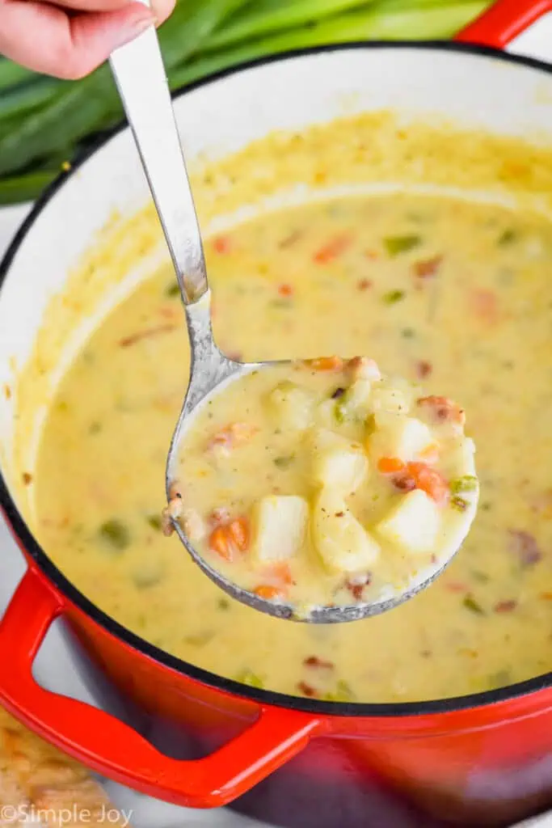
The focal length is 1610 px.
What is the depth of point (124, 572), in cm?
55.4
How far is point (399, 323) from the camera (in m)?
0.623
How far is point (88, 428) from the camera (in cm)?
60.6
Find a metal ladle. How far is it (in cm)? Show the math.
Pixel: (197, 297)
Endpoints: (123, 48), (309, 619)
Size in pixels = √((309 − 123)² + (619 − 48)²) = 601 px
Physical size ≈ 18.0 cm
Distance from the camera = focal length × physical size / size in pixels = 1610 × 18.0 / 601 = 48.2 cm
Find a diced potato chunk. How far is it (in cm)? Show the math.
Pixel: (341, 536)
Endpoints: (318, 494), (360, 571)
Size in pixels = √((360 − 318)² + (571 − 494)²) = 88 px
Physical size ≈ 2.5 cm
Distance from the camera = focal length × physical size / size in pixels = 1610 × 2.5 / 88 = 45.7 cm
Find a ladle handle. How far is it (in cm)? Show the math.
Pixel: (162, 155)
Endpoints: (132, 40), (196, 299)
Size in pixels = √((196 − 132)² + (299 − 40)²) = 267 px
Physical size ≈ 7.9 cm
Distance from the camera = focal length × physical size / size in pixels = 1610 × 7.9 / 267 = 47.6 cm
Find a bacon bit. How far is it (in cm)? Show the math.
Pixel: (146, 335)
Endpoints: (119, 344), (174, 324)
Size in pixels = √((174 − 119)² + (344 − 324)²) = 59 px
Physical size ≈ 2.3 cm
Distance from the camera = focal length × physical size / size in pixels = 1610 × 2.3 / 59 = 62.8 cm
